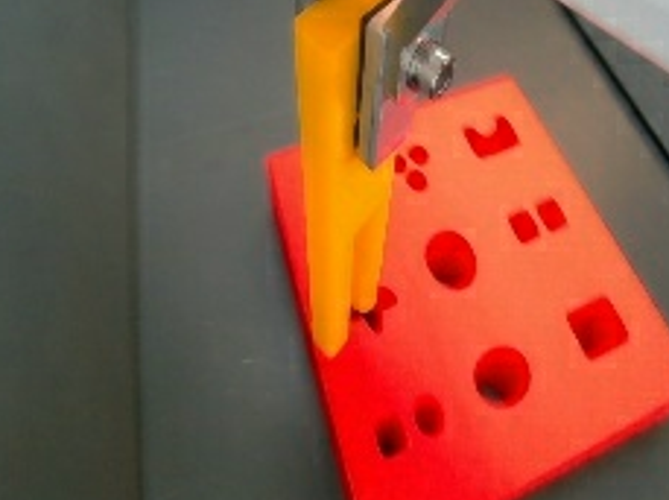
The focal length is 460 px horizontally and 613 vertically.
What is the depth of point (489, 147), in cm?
38.8
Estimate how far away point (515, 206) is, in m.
0.349
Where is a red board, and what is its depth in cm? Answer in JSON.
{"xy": [518, 328], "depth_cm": 30.4}
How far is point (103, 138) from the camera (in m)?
0.404
